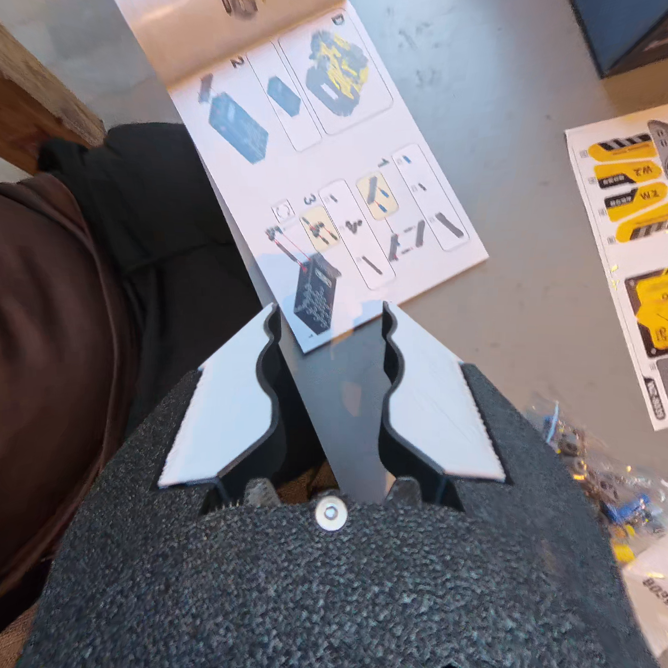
**Question:** What's the camera depth reading for pixel (x=264, y=472), in m? Just the number.
**Answer:** 0.071

**Question:** Given pixel (x=1, y=327) and pixel (x=224, y=491), return the one closer to the camera.
**Answer:** pixel (x=224, y=491)

**Question:** Camera-to-pixel (x=63, y=4) range, in m? Just the number.
**Answer:** 0.904

**Question:** the depth at pixel (x=171, y=121), in m? Just the number.
**Answer:** 0.892

